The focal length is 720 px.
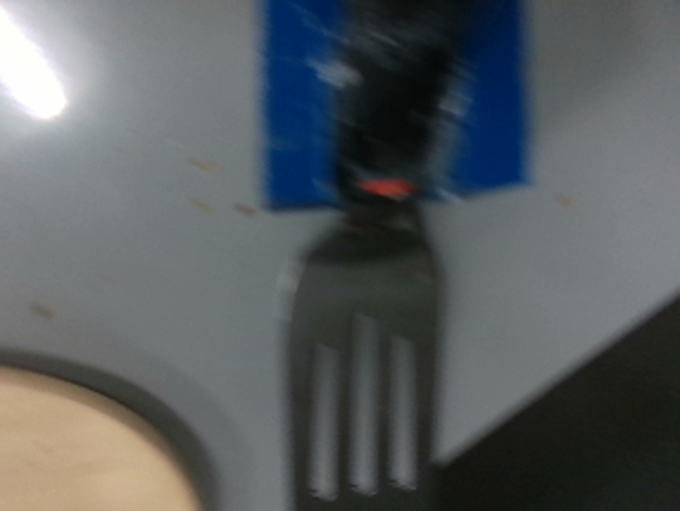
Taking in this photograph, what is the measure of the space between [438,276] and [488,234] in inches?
0.68

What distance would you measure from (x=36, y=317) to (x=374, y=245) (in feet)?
0.28

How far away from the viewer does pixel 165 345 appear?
190mm

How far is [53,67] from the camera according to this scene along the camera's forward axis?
0.545 ft

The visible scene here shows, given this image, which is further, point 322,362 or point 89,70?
point 322,362

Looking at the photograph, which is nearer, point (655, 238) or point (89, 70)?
point (89, 70)

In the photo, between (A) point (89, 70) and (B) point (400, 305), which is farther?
(B) point (400, 305)

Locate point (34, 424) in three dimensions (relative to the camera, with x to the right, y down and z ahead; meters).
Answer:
(-0.073, 0.040, 0.177)

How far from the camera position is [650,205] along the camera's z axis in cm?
19.5

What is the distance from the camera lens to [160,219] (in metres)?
0.18

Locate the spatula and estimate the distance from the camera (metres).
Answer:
[364, 390], 0.200 metres

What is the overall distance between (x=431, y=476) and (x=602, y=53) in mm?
124

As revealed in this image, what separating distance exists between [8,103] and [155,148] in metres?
0.03

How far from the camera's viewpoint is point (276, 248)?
185 mm

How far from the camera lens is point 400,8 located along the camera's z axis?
12.2 centimetres

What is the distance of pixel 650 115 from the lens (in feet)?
0.61

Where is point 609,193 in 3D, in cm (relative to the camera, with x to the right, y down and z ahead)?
(7.1, -1.6, 19.2)

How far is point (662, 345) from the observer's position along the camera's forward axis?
228 mm
